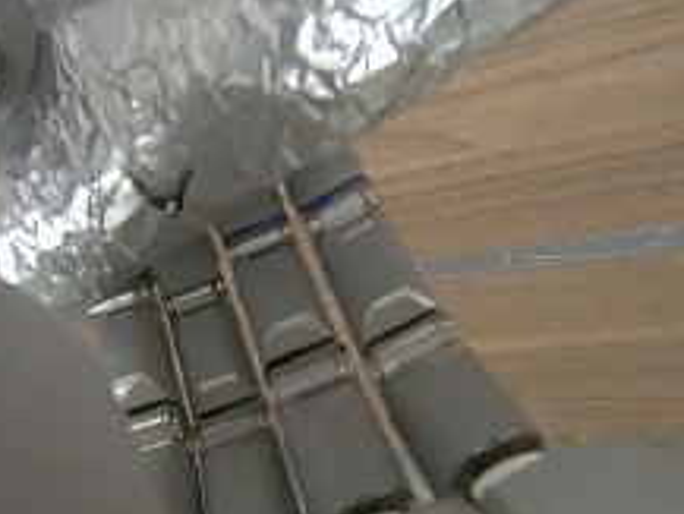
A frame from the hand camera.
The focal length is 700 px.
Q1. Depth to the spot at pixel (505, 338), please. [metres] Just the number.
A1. 0.425

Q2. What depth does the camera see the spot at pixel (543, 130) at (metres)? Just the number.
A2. 0.280

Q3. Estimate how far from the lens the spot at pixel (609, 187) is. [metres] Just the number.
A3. 0.310

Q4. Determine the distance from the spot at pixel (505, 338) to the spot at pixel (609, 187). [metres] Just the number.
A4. 0.133

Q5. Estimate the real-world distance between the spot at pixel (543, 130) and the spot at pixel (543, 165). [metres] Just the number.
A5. 0.020

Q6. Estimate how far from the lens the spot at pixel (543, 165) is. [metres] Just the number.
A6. 0.297

